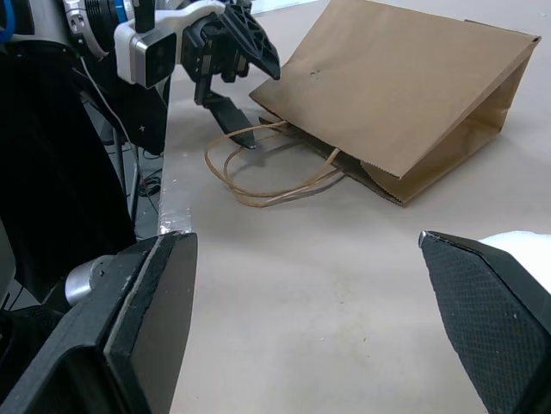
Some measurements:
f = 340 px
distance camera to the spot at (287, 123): 350 mm
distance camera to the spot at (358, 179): 273 mm
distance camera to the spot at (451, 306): 85 mm
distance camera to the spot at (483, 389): 73 mm
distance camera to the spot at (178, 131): 385 mm
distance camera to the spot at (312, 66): 333 mm
